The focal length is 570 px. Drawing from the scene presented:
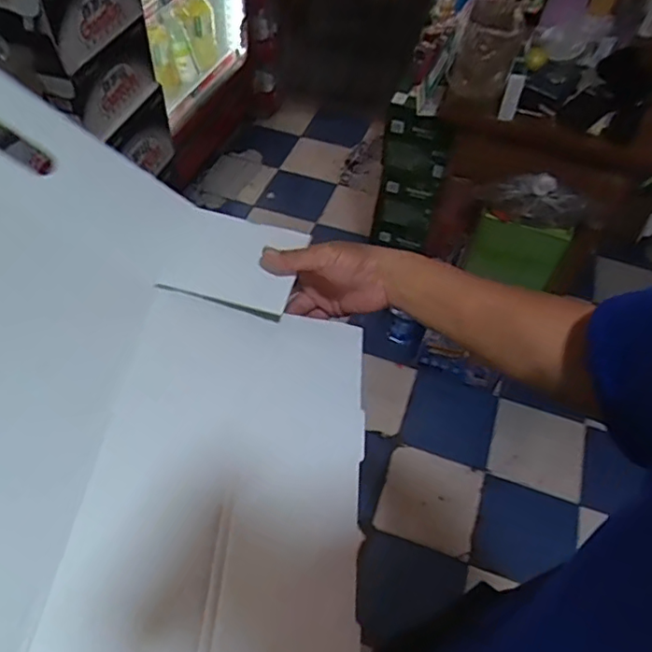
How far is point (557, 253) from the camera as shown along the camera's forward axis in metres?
1.328

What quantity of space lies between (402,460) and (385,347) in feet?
1.098

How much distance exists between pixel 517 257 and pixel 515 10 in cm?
53.3

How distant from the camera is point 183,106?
207.4 centimetres

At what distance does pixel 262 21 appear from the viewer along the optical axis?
231.8cm

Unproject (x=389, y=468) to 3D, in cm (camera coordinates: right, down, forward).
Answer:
(16.6, 36.9, 148.4)

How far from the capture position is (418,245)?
1636mm

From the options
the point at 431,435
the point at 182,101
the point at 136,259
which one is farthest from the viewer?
the point at 182,101

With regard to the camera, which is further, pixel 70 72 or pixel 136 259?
pixel 70 72

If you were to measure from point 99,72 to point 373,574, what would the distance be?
143.0cm

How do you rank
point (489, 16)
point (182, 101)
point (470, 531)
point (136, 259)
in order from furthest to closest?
point (182, 101), point (470, 531), point (489, 16), point (136, 259)

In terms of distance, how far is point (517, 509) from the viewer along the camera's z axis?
57.13 inches

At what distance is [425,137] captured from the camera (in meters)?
1.362

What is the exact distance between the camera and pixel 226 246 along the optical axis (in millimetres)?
563

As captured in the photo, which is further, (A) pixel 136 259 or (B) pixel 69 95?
(B) pixel 69 95

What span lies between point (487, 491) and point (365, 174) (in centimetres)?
125.8

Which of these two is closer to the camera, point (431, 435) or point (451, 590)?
point (451, 590)

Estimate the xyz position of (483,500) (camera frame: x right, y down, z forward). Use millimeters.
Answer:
(399, 442, 1455)

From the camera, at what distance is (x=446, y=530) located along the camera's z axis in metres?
1.410

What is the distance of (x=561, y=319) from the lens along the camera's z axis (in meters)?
0.466

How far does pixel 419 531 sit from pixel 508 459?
0.324 metres

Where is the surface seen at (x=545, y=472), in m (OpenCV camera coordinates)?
(0.580, 0.387, 1.518)

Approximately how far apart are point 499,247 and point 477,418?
526 millimetres
